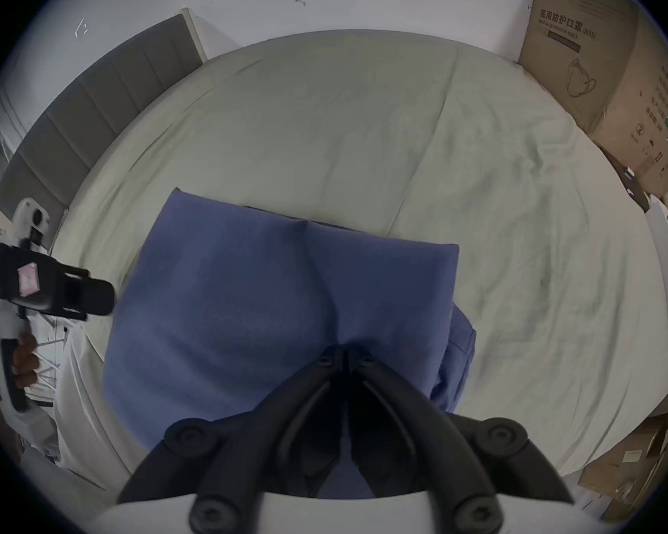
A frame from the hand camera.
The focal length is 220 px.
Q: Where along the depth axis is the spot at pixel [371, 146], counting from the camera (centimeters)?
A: approx. 18.9 cm
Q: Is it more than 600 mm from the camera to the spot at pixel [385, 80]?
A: no
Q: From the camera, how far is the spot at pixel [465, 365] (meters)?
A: approx. 0.111 m
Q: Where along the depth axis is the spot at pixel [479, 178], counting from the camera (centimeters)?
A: approx. 16.3 cm
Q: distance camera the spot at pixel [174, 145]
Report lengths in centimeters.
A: approx. 25.6 cm
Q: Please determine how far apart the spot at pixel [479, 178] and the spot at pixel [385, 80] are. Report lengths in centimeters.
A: approx. 23.5 cm
